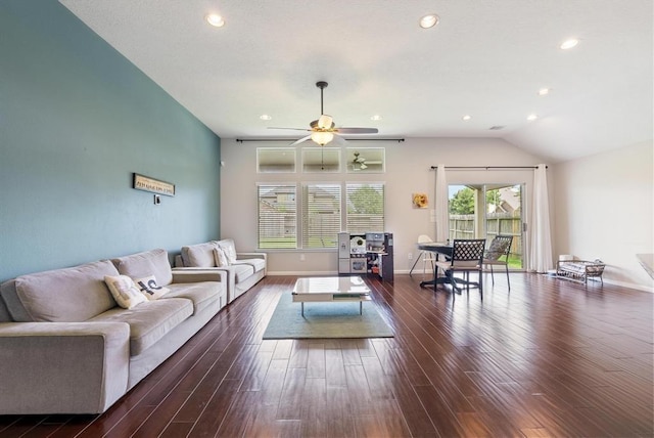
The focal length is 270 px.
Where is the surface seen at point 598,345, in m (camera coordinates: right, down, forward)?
(2.65, 1.23, 2.65)

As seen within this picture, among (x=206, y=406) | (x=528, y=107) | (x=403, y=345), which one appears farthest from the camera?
(x=528, y=107)

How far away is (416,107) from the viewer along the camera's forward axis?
471 cm

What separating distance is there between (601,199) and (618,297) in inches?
85.0

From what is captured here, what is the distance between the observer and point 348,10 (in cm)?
248

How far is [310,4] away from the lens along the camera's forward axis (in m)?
2.42

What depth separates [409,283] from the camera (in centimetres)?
536

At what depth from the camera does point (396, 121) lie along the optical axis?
5348 millimetres

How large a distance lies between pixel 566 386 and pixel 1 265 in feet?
13.9

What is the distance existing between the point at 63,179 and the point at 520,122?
707 centimetres

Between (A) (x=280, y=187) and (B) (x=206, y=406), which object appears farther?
(A) (x=280, y=187)

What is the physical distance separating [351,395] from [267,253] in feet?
15.5

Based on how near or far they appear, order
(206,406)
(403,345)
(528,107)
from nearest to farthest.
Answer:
(206,406)
(403,345)
(528,107)

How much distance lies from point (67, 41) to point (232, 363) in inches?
129

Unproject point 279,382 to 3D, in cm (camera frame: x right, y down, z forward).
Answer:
(-36, 125, 208)

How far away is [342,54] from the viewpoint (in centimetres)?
315

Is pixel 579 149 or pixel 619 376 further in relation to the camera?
pixel 579 149

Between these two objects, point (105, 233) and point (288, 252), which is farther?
point (288, 252)

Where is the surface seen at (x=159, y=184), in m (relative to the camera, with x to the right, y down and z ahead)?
(-2.40, -0.49, 3.90)

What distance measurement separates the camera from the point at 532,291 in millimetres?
4711

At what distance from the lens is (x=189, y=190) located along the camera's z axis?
16.0 feet

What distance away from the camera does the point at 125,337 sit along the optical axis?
1.85m

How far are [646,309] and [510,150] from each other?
3945 mm
